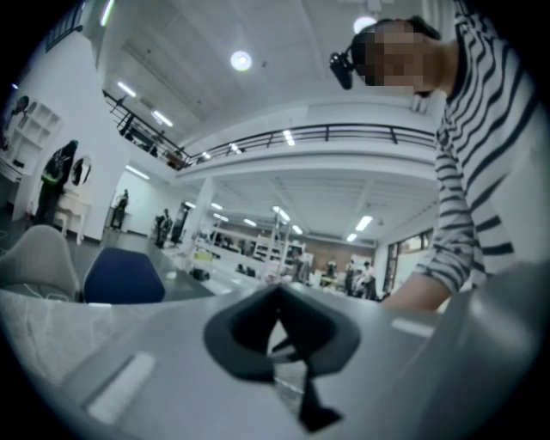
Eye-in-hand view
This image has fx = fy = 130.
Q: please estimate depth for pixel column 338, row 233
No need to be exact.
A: 596 centimeters
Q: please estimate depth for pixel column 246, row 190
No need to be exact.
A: 401 centimeters
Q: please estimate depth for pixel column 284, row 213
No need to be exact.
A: 454 centimeters
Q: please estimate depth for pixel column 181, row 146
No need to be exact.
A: 551 centimeters
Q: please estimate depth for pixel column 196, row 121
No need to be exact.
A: 485 centimeters
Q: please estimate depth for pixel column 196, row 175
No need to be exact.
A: 323 centimeters
